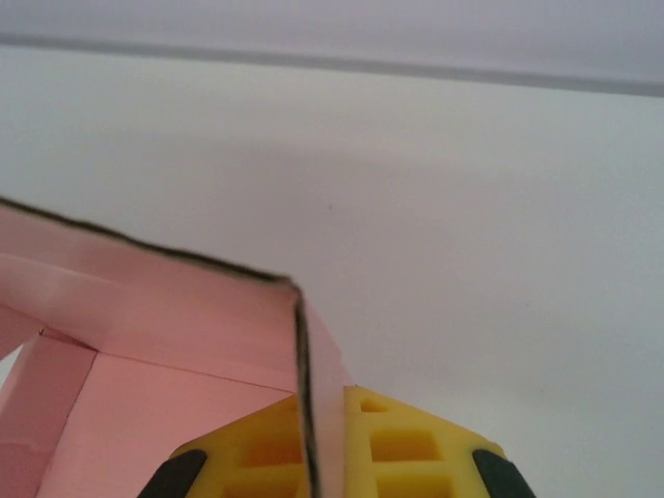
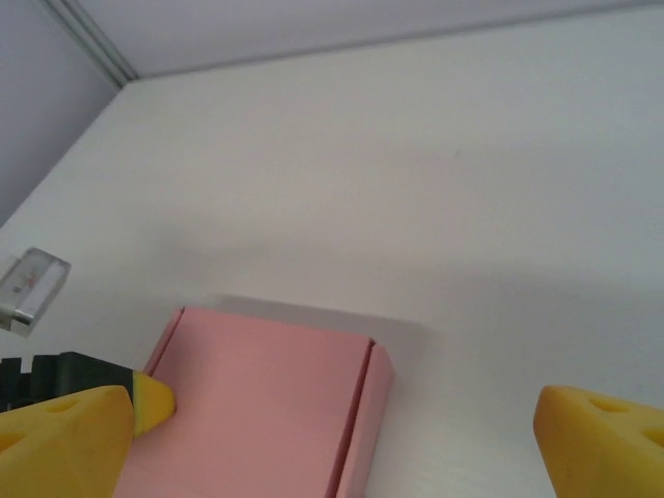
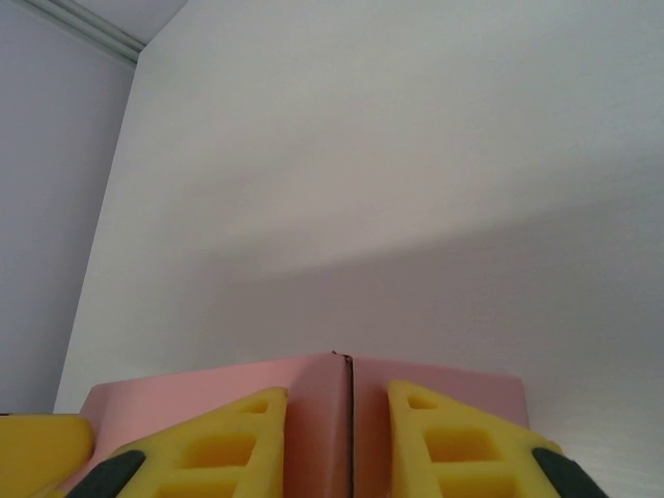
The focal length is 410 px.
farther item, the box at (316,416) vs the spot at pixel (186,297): spot at pixel (186,297)
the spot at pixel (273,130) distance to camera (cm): 31.5
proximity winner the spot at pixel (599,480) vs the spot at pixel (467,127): spot at pixel (599,480)
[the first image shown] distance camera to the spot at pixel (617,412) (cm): 23.7
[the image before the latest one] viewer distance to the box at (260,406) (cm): 22.7
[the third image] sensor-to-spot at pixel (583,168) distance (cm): 15.3
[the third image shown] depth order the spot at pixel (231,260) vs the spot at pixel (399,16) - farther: spot at pixel (231,260)
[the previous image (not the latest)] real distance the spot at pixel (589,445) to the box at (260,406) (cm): 18.3
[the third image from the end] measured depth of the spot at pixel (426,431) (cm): 7.1
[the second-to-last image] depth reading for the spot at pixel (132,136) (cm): 56.1
